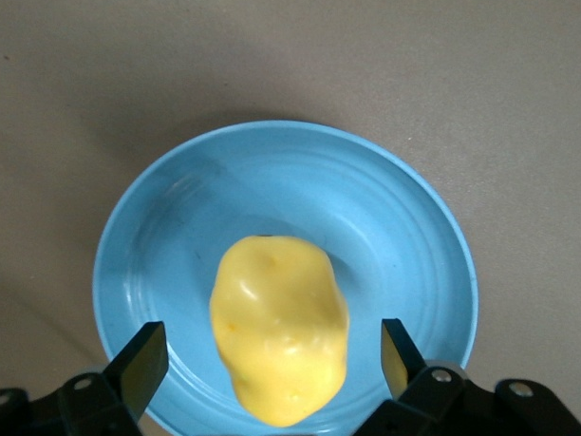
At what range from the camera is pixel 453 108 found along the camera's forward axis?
0.582 ft

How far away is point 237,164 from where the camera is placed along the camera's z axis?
0.575 feet

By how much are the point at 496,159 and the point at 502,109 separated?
0.02 metres

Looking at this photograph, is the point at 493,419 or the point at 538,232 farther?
the point at 538,232

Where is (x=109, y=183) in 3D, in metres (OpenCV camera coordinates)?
(-0.096, -0.018, 0.197)

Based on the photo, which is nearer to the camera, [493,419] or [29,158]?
[493,419]

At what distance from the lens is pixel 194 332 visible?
19.9 cm

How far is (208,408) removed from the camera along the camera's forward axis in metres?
0.20

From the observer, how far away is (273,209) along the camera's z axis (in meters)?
0.18

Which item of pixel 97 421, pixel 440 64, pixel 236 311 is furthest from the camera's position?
pixel 440 64

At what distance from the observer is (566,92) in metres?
0.17

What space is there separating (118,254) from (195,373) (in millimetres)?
79

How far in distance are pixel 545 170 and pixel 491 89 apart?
4.9 centimetres

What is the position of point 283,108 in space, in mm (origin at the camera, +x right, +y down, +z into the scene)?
(-4, -54, 183)

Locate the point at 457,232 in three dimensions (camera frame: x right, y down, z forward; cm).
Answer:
(7.5, 0.6, 16.3)

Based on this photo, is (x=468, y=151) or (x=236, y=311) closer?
(x=236, y=311)

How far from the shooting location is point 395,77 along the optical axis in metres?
0.18

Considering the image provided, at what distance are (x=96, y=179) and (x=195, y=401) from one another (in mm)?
134

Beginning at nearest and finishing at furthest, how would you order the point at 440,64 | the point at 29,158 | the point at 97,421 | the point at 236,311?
the point at 97,421 < the point at 236,311 < the point at 440,64 < the point at 29,158

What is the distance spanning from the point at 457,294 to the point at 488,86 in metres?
0.10

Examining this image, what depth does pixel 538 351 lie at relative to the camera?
19.5 centimetres

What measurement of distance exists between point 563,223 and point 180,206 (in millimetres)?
194

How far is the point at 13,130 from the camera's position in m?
0.20
